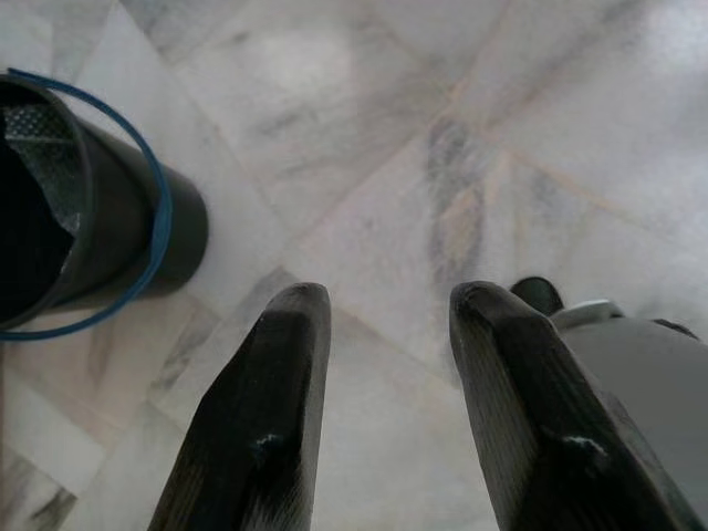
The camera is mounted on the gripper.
From where this photo was taken, how far away is point (x=388, y=217)? A rough figure will do. Tell me briefly. -> 67 cm.
how far away is point (x=566, y=214) from point (x=127, y=383)
A rough figure will do. Tell me briefly. -> Somewhere around 77 cm.
So how far is point (x=388, y=217) from point (x=534, y=339)? A rough figure will do. Tell me briefly. -> Roughly 61 cm.
